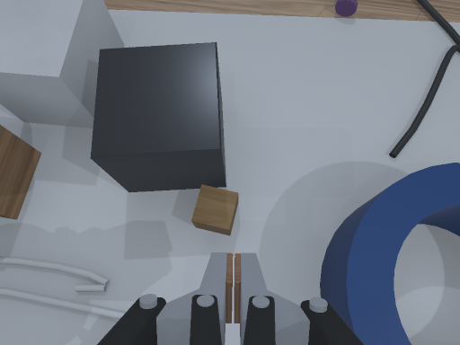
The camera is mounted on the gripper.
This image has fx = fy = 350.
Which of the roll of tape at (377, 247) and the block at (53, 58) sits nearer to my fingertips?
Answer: the roll of tape
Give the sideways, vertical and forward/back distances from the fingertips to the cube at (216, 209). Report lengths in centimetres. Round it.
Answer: left 1 cm; up 0 cm; forward 5 cm
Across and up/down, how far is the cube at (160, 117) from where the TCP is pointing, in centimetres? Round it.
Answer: left 3 cm; up 5 cm
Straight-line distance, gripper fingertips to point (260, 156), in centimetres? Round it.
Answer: 10 cm
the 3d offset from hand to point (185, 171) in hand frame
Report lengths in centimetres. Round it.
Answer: left 2 cm; up 2 cm; forward 5 cm
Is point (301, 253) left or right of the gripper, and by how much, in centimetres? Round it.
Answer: right 4 cm
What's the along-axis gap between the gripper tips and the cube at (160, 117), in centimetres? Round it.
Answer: 4 cm
